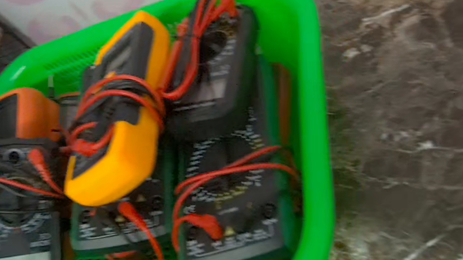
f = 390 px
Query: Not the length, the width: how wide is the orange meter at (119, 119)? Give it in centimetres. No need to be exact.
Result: 6 cm
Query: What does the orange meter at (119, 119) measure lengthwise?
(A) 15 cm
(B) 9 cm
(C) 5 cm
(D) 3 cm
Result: A
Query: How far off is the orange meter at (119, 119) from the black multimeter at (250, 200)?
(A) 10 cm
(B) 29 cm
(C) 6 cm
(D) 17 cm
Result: A
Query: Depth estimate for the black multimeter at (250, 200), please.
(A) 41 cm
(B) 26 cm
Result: B
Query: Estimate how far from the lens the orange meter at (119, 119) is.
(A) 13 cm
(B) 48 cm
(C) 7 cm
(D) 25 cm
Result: D
